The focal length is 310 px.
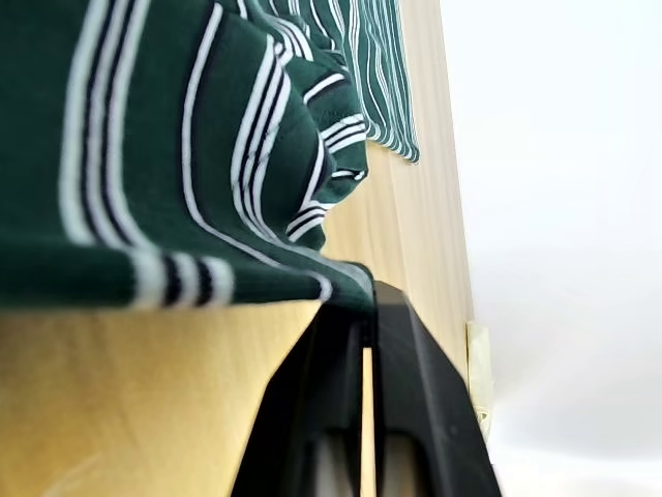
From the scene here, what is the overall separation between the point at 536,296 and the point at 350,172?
626 mm

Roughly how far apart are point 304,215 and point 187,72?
0.067 metres

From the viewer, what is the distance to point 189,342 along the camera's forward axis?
10.6 cm

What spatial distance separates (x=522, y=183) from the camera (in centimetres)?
60.0

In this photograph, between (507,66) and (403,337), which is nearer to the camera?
(403,337)

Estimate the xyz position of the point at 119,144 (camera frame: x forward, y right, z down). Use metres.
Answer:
(0.093, -0.063, -0.036)

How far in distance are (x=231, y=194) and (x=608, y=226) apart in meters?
0.701

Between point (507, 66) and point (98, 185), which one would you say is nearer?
point (98, 185)

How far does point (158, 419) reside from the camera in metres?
0.098

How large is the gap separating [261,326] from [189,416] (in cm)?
4.0

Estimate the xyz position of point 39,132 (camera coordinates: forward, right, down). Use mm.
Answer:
(79, -75, -34)

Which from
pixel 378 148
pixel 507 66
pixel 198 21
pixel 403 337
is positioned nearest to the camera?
pixel 403 337

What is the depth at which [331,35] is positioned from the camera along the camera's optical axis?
0.182 meters

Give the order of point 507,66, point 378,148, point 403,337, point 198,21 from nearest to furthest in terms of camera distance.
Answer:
point 403,337 < point 198,21 < point 378,148 < point 507,66

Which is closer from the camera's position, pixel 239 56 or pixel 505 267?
pixel 239 56

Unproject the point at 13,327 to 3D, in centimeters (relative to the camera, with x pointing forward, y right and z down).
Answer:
(7.6, -7.8, 1.5)

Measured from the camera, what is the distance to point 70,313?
0.086 metres

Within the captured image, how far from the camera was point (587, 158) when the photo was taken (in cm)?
54.9

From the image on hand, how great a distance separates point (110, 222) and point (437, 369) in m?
0.097

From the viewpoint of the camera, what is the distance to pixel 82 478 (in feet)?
0.260

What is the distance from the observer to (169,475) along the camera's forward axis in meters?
0.099

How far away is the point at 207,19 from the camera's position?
0.092m

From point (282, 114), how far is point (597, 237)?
0.679m
